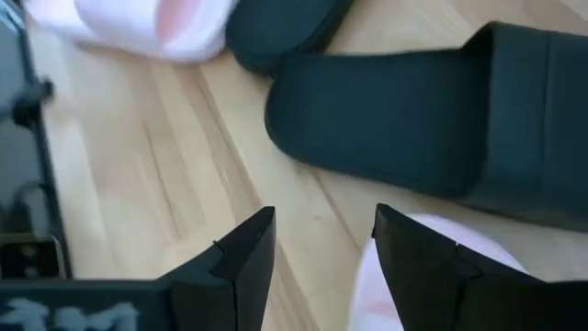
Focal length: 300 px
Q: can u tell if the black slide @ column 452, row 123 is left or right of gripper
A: right
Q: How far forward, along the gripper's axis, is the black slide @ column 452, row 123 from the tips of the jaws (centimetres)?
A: 6.6
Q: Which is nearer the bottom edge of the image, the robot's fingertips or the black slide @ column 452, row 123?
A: the robot's fingertips
